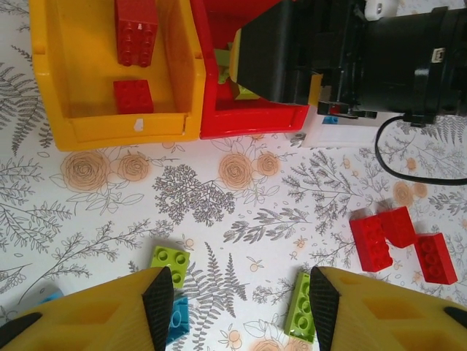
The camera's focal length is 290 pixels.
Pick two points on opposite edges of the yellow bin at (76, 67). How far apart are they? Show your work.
True size ≈ 12.0 cm
Edges: (35, 76), (203, 64)
Size in pixels = √((203 - 35)² + (76 - 64)²) = 168 px
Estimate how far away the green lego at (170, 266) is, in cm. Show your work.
True size ≈ 3.1 cm
Edges: (152, 262), (186, 271)
Size in pixels = √((186 - 152)² + (271 - 262)²) = 35 px
Depth = focal length × true size / size in pixels = 290 × 3.1 / 35 = 25.7 cm
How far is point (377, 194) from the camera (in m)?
0.388
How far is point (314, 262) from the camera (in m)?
0.326
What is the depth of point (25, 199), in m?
0.234
